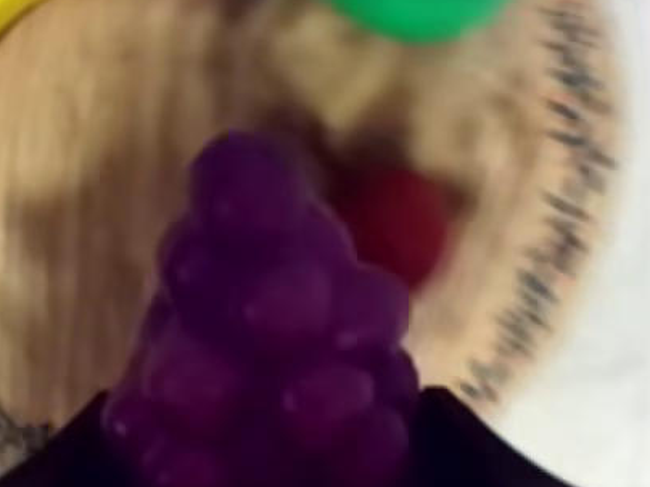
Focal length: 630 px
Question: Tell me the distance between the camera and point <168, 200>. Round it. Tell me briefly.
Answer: Maybe 0.20 metres.

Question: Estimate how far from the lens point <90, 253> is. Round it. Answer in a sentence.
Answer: Point <90, 253> sits about 0.20 metres away.

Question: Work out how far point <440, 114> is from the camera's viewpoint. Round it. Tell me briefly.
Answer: Close to 0.21 metres.

